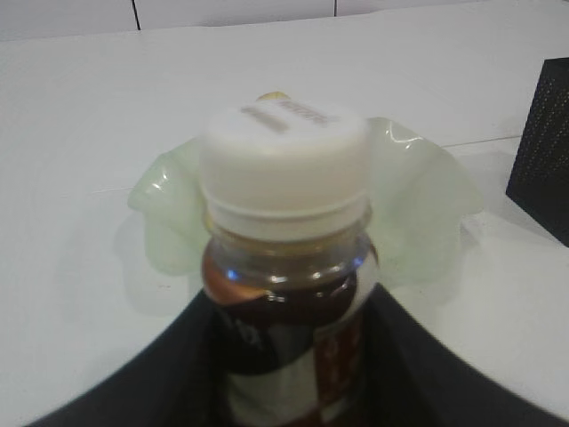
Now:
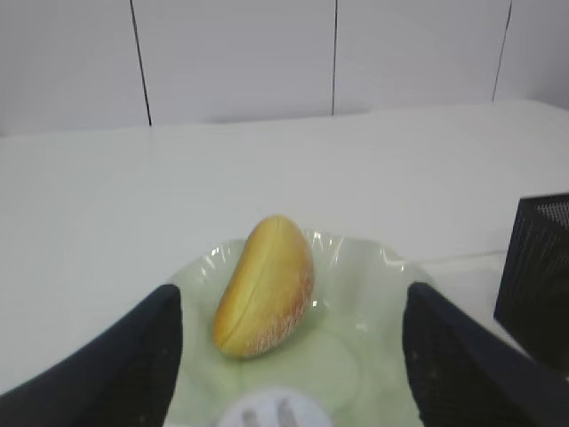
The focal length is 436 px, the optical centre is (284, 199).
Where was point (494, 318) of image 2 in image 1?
[507, 195]
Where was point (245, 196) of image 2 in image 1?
[243, 94]
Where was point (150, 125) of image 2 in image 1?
[139, 31]
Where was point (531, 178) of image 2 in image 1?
hidden
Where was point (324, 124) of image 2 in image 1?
[325, 26]
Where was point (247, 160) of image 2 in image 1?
[244, 62]
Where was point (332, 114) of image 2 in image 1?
[334, 15]
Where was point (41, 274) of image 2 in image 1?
[31, 168]
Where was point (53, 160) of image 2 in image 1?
[38, 67]
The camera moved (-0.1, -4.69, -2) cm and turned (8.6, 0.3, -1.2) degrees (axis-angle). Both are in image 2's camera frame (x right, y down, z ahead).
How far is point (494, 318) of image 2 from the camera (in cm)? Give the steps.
In image 1: (507, 195)
Lens distortion: small
Corrected for the turn = (507, 195) rotated by (-8.6, -0.3, 1.2) degrees = (506, 265)
Parallax in y = 265 - 318 = -53 px
Pixels from centre = 265 - 199 = 66 px
Depth = (focal length * move down - pixels from centre * move ahead) / parallax = (436 * (-4.69) - 66 * (-2)) / (-53) = (-2044.84 - (-132)) / (-53) = -1912.84 / (-53) = 36.1 cm
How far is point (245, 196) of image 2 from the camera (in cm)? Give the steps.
In image 1: (243, 94)
Lens distortion: small
Corrected for the turn = (243, 94) rotated by (-8.6, -0.3, 1.2) degrees = (243, 160)
Parallax in y = 160 - 196 = -36 px
Pixels from centre = 160 - 199 = -39 px
Depth = (focal length * move down - pixels from centre * move ahead) / parallax = (436 * (-4.69) - (-39) * (-2)) / (-36) = (-2044.84 - 78) / (-36) = -2122.84 / (-36) = 59.0 cm
